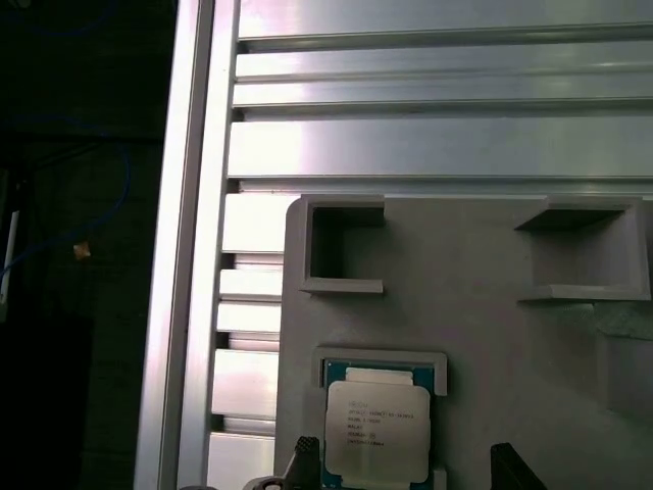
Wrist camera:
- Estimate the camera's range to the spot at [431, 178]. No need to be exact. Answer in a sentence.
- Relative to the camera, the spot at [431, 178] sits at a depth of 20 cm.
- The spot at [422, 200] and the spot at [163, 85]: which of them is farther from the lens? Answer in a sentence.
- Between the spot at [422, 200] and the spot at [163, 85], the greater distance from the camera belongs to the spot at [163, 85].
- Is it the spot at [294, 146] or the spot at [62, 278] that's closer to the camera? Answer in a sentence.
- The nearer to the camera, of the spot at [294, 146] and the spot at [62, 278], is the spot at [294, 146].
- Please report the distance between the lens and the spot at [339, 450]. No need to be exact. Answer in a sentence.
- The spot at [339, 450] appears at a camera distance of 17 cm.
